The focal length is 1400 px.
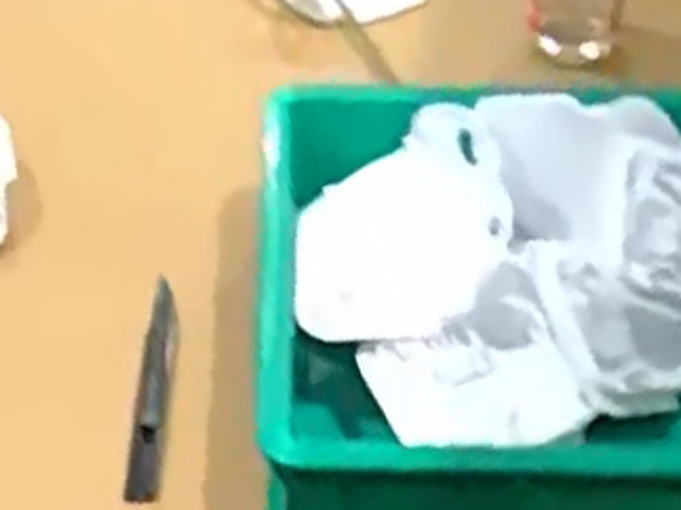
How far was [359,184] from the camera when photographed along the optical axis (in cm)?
74.2

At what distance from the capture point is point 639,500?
23.12 inches

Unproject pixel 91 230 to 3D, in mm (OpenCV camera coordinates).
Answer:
(-141, -14, 784)

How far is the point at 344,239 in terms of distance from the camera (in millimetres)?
698

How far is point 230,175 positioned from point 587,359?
26.3 cm

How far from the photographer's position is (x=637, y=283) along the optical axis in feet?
2.165

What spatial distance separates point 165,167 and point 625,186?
27.6cm

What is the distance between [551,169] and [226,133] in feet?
0.701

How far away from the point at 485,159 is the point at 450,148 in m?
0.025

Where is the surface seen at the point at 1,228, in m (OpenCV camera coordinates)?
(-0.187, -0.015, 0.763)

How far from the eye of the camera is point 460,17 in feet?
2.950

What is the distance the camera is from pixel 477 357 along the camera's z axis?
65.3cm

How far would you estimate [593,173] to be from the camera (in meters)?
0.712

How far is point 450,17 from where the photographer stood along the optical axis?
0.903m

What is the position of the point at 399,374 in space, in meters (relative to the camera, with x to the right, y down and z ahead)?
(0.028, 0.056, 0.657)

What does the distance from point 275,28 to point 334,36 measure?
3.9 centimetres

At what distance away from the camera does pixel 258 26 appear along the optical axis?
2.955 feet

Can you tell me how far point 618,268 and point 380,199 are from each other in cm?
12.3
